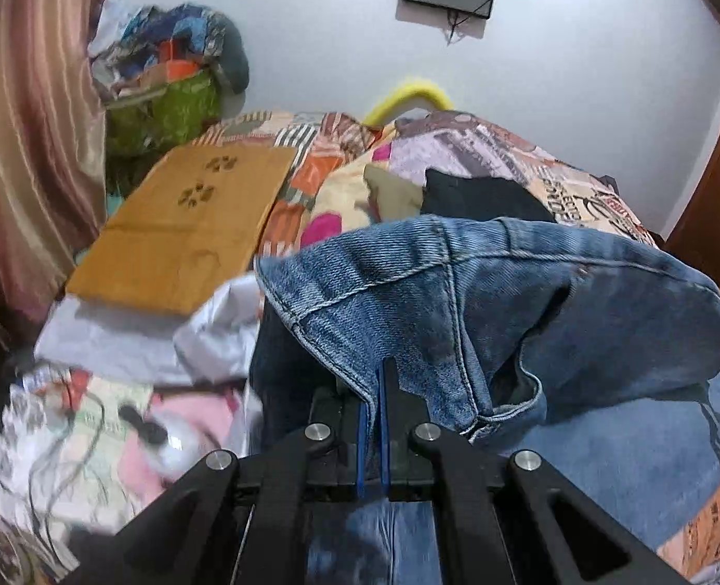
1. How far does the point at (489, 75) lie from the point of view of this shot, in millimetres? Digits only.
1174
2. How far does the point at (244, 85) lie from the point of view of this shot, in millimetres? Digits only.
1257
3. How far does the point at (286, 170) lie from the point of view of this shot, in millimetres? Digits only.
625
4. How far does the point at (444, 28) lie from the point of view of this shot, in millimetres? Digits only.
1036
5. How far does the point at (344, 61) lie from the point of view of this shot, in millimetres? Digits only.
1203
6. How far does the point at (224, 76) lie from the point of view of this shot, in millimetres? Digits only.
1160
